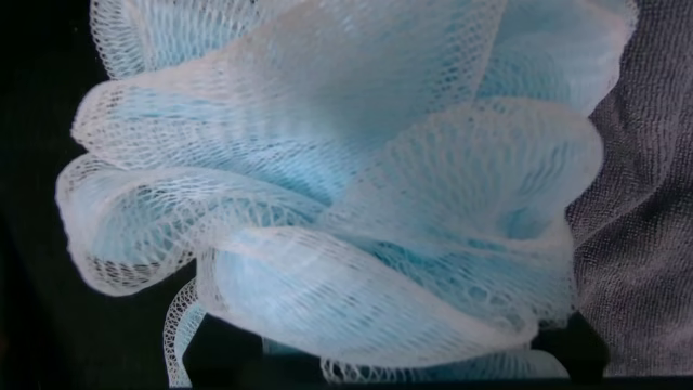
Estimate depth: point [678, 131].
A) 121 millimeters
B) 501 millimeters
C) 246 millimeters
A
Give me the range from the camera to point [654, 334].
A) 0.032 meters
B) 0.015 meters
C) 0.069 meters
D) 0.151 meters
D
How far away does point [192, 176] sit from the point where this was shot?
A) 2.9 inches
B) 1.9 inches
A
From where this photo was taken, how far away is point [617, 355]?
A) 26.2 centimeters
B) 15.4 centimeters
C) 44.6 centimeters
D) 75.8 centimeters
B
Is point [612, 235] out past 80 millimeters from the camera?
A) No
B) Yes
B
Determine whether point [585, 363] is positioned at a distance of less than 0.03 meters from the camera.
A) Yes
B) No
B
